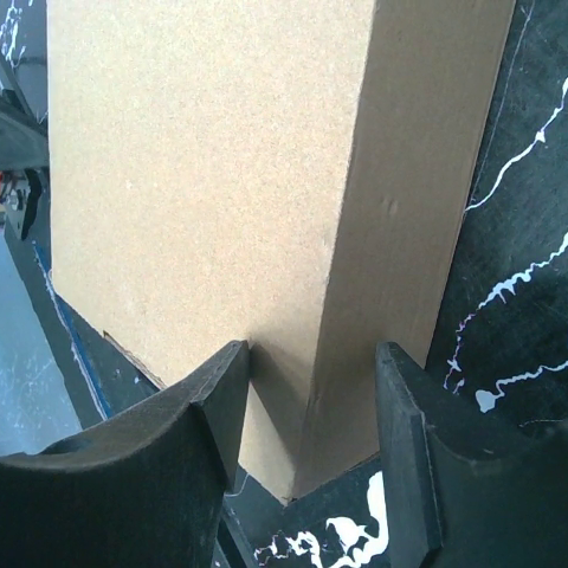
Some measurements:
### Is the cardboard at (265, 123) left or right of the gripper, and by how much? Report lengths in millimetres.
10mm left to line up with the cardboard at (265, 123).

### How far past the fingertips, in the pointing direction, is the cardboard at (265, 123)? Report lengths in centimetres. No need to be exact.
4cm.

